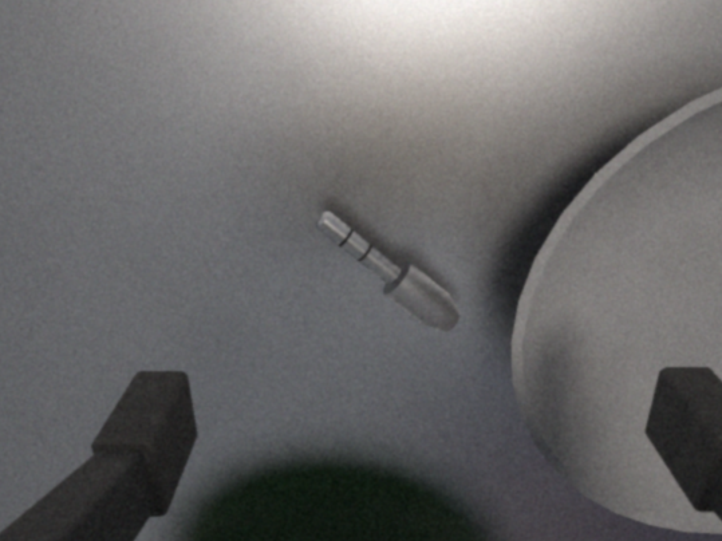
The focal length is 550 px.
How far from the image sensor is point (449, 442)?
206mm

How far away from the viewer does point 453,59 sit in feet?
0.49

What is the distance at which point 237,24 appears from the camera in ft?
0.48

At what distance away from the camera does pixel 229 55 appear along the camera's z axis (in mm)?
150

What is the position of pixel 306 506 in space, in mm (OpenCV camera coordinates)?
(-21, 92, 221)

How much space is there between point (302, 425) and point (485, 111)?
0.13 metres

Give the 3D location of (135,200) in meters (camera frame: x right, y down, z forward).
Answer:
(-0.069, -0.022, 0.169)

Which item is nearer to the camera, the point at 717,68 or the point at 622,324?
the point at 717,68

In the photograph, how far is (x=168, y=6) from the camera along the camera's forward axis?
0.478ft

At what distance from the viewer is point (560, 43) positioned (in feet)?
0.48

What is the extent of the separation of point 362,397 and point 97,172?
0.372ft

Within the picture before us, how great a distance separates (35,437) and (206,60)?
0.15 m

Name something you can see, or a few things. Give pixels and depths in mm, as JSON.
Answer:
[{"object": "bowl", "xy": [701, 288], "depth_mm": 171}, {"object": "plug", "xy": [397, 277], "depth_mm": 167}]

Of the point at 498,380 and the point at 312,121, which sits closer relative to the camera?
the point at 312,121

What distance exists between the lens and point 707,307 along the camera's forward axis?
0.571 feet

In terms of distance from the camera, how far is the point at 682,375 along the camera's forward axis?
101mm

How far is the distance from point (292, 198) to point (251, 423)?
0.288ft
